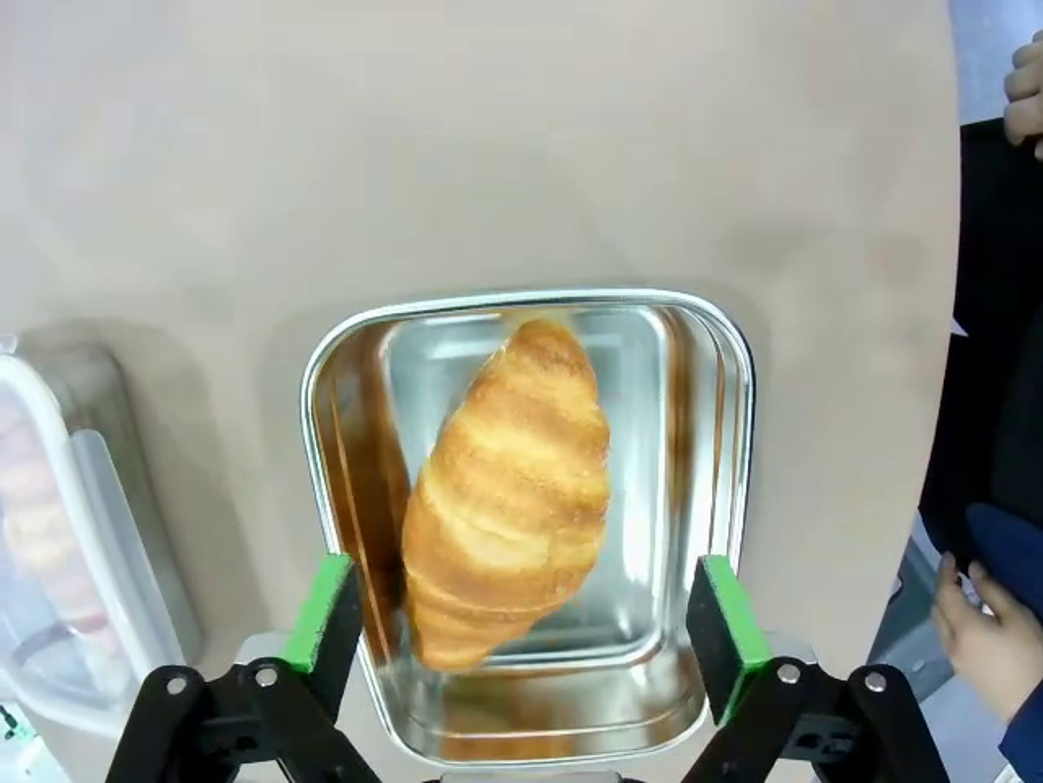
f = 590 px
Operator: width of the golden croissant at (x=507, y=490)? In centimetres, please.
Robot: 6.4 centimetres
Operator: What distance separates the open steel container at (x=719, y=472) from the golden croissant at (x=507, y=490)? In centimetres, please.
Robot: 6.9 centimetres
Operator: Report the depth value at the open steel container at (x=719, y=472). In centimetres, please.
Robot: 18.4 centimetres
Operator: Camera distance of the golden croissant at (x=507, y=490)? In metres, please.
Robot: 0.174 metres
